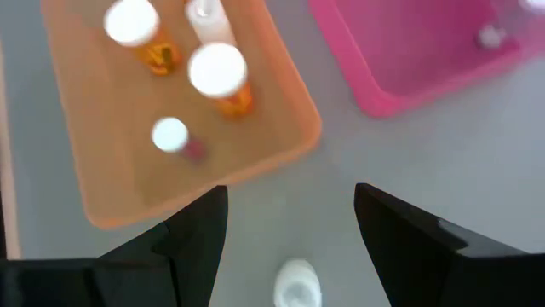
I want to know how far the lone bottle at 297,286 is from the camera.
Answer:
~186 mm
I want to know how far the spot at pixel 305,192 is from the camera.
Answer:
~256 mm
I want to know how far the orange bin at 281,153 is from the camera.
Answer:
~266 mm
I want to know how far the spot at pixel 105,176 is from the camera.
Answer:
~249 mm
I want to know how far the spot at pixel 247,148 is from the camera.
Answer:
~271 mm
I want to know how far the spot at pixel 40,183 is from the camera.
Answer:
~285 mm
